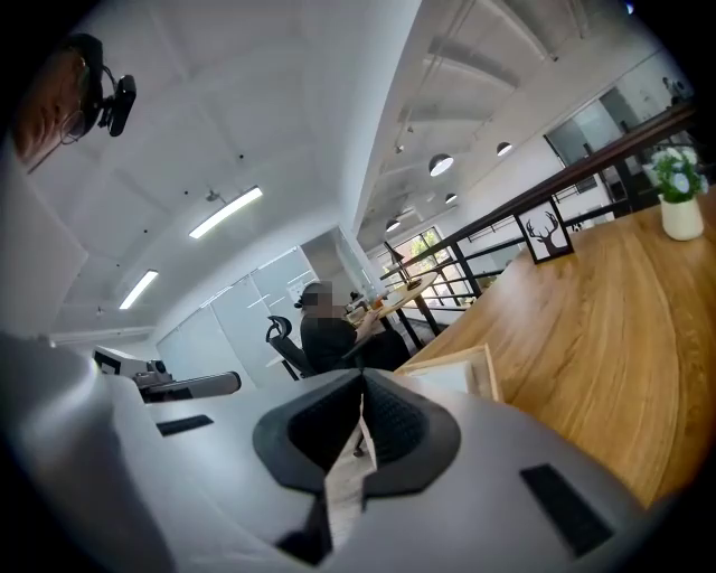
Compute the depth of point (295, 251) in camera coordinates.
A) 0.50 m
B) 1.73 m
C) 0.93 m
D) 3.23 m
-> D) 3.23 m
Looking at this photo, is point (288, 163) or point (470, 144) farther from where the picture was taken?
A) point (470, 144)
B) point (288, 163)
-> A) point (470, 144)
Say which is nearer to the lens: point (407, 252) or point (226, 186).
A) point (407, 252)
B) point (226, 186)
-> B) point (226, 186)
If you stretched a string from point (226, 186) straight to point (288, 163), how long would it be?
A) 0.62 m
B) 1.15 m
-> B) 1.15 m
